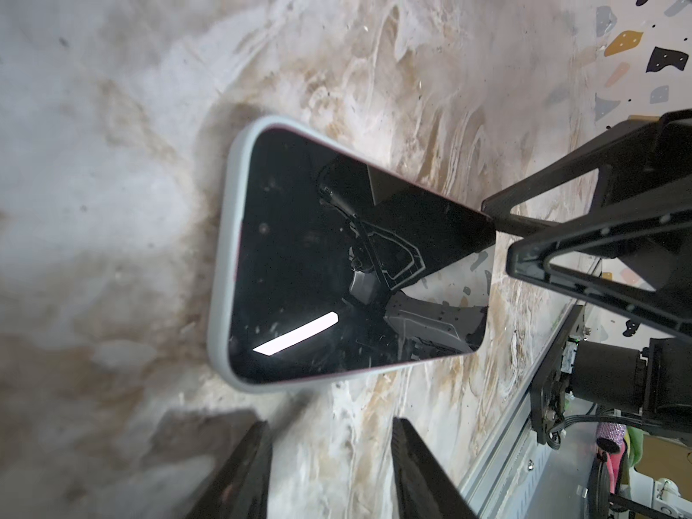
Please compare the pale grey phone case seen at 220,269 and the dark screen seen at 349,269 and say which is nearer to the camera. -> Of the pale grey phone case seen at 220,269 and the dark screen seen at 349,269, the camera is closer to the pale grey phone case.
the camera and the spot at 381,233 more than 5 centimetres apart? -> yep
